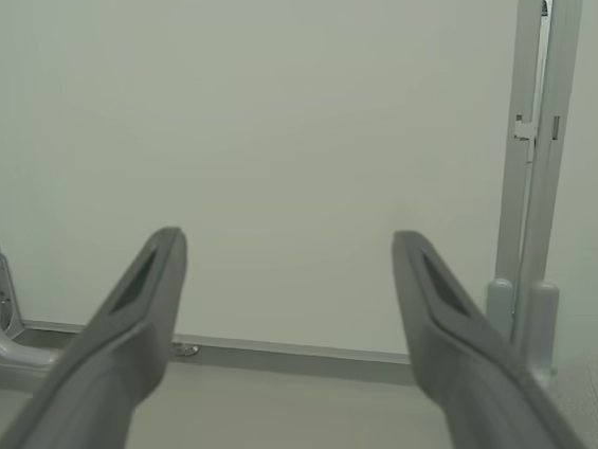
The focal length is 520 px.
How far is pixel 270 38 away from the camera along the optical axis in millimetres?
787

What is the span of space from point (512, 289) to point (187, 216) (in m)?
0.56

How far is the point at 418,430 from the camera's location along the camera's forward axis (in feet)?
2.84

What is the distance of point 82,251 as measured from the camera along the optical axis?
989 mm

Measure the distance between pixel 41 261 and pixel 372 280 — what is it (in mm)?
652

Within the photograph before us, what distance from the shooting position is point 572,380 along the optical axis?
1.642 feet

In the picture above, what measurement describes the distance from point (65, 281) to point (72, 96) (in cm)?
37.5

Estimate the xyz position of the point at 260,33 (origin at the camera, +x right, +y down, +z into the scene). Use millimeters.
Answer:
(-59, -296, 786)

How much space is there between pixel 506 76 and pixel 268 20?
1.182ft

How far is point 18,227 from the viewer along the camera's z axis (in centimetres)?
99.7

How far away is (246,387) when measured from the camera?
981mm

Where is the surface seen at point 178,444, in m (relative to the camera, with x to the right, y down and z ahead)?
(-0.197, 0.359, 0.849)

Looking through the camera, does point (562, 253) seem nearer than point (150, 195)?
Yes

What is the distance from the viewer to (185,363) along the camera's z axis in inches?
41.23

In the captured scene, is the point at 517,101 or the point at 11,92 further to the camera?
the point at 11,92

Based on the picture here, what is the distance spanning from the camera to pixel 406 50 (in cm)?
76.1

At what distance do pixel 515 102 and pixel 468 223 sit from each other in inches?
7.77

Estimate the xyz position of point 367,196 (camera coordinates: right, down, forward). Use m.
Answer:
(0.111, -0.046, 0.848)

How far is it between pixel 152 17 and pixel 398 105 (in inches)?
16.33

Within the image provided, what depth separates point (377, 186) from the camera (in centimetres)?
84.0
